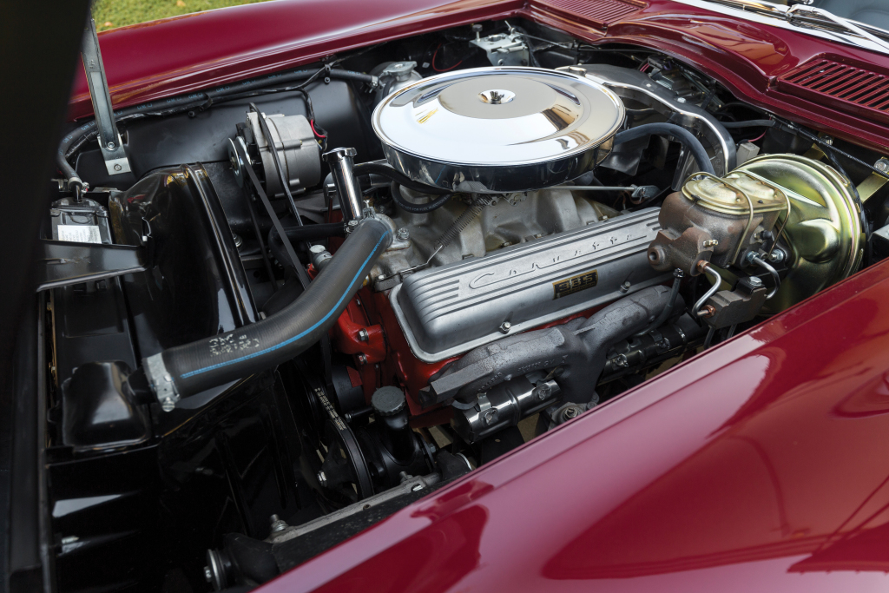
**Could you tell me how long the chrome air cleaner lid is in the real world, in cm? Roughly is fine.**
Around 41 centimetres.

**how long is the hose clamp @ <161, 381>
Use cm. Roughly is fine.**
Around 6 centimetres.

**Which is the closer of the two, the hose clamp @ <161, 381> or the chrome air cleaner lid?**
The hose clamp.

